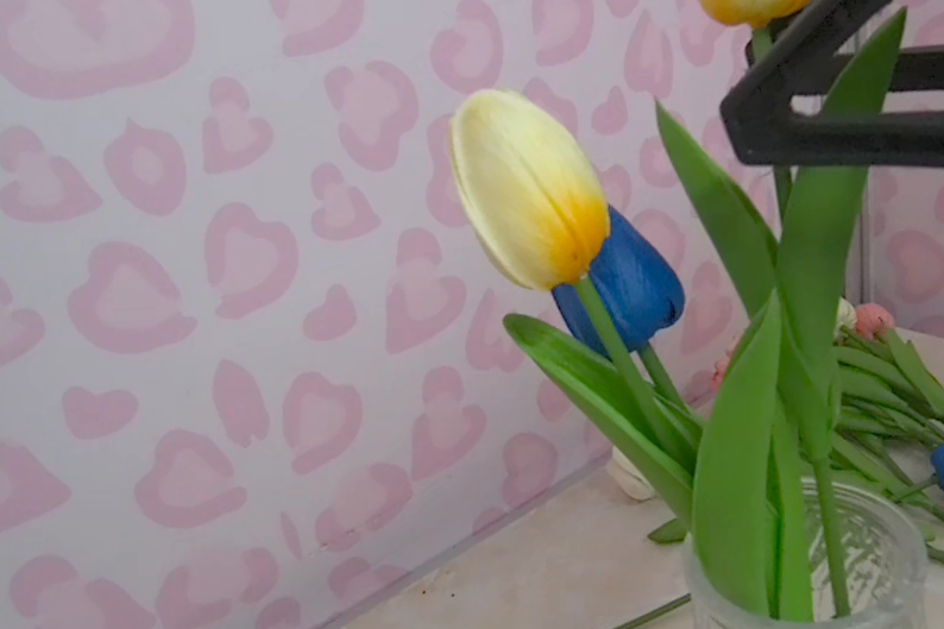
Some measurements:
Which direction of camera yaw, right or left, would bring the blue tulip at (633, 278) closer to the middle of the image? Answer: Right
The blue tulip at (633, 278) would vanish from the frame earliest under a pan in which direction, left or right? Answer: Left
